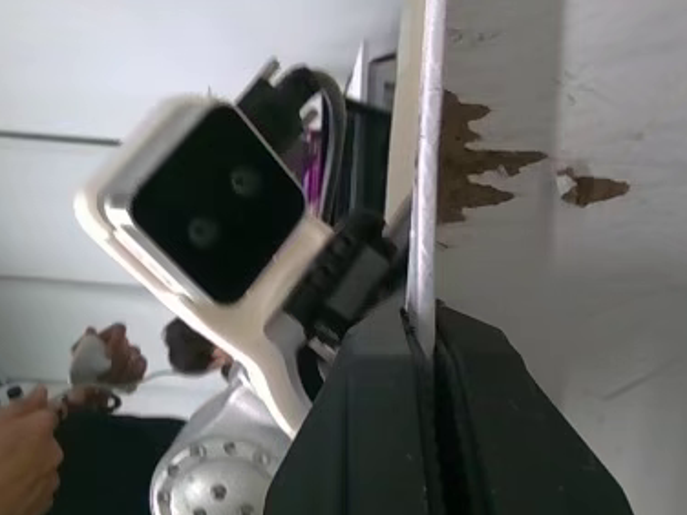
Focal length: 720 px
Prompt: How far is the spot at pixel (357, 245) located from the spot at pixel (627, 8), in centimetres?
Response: about 8.8 centimetres

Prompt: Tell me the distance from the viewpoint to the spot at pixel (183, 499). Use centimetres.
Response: about 27.3 centimetres

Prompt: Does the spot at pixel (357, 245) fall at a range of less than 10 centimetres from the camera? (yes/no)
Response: no

